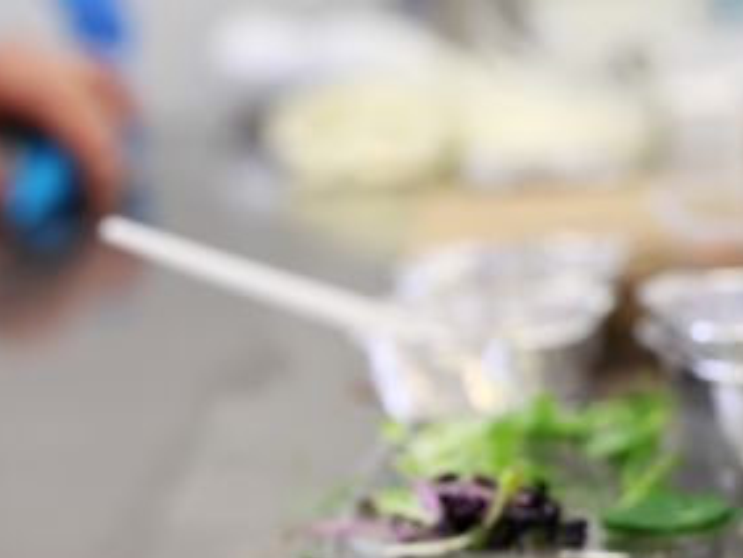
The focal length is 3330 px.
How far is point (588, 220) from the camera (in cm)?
135.0
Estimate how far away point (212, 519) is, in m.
1.070
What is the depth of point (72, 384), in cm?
129.1
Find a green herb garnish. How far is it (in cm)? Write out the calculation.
Pixel: (561, 461)
Opposite edges: (384, 437), (736, 511)
Size in pixels = √((736 − 384)² + (511 − 437)²) = 360 px
Physical size ≈ 11.1 cm
Distance = focal length × physical size ÷ size in pixels = 3330 × 11.1 ÷ 360 = 102.7 cm
